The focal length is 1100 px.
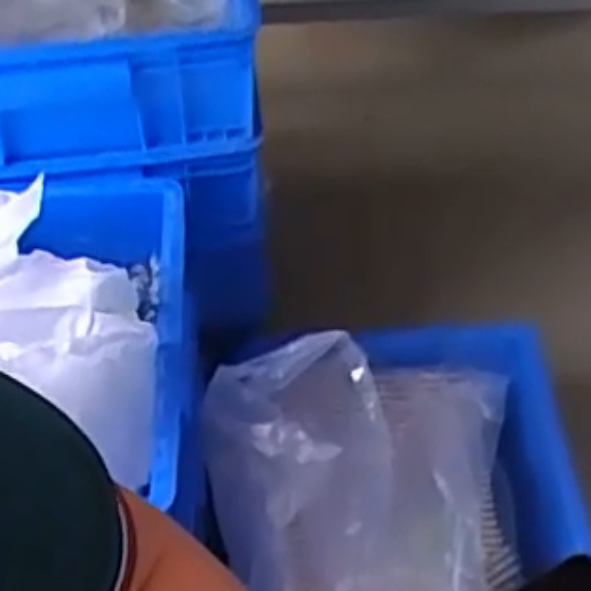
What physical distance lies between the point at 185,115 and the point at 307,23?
1.573 ft

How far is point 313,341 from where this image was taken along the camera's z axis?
74.3 cm

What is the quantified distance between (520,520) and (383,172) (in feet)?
1.714

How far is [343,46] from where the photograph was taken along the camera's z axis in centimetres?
127.8

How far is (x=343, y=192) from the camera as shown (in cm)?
137.0

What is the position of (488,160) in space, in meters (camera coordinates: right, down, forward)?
(0.233, -0.164, 1.388)

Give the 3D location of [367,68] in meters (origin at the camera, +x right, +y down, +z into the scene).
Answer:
(0.082, -0.261, 1.297)

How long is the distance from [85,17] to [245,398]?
1.053ft

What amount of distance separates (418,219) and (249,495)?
26.84 inches

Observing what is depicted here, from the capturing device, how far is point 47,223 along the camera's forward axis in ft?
2.734

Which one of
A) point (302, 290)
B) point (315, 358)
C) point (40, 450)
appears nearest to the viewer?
point (40, 450)

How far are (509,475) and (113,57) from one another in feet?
1.628

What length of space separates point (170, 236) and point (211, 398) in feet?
0.417

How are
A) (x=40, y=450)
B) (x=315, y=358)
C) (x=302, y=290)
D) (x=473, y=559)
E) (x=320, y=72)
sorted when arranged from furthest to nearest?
(x=302, y=290), (x=320, y=72), (x=473, y=559), (x=315, y=358), (x=40, y=450)

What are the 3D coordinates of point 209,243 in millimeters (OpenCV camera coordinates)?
(-74, -44, 948)

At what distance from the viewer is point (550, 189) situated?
54.38 inches

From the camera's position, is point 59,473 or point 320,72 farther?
point 320,72

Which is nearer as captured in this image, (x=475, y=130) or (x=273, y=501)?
(x=273, y=501)

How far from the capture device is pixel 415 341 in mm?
986

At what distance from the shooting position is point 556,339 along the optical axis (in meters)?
1.483

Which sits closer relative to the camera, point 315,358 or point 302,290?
point 315,358

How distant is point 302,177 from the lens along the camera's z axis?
135.6 cm

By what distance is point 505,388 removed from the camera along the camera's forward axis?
38.10 inches
